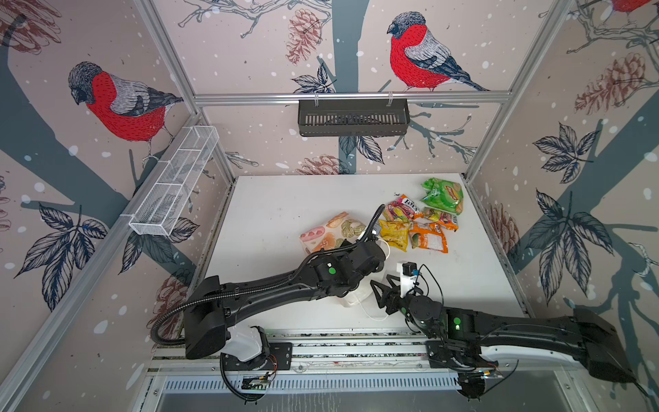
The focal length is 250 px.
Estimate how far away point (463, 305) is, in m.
0.85
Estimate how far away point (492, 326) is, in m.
0.54
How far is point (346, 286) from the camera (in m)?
0.54
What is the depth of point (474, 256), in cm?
96.2
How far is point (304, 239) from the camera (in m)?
0.89
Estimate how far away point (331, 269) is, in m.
0.53
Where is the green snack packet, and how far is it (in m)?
(447, 195), 1.043 m
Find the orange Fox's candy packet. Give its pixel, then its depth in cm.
(430, 236), 97.4 cm
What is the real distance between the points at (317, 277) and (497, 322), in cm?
40.4
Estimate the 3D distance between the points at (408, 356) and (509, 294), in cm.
42.5
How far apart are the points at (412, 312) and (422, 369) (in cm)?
29.2
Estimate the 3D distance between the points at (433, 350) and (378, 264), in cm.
41.6
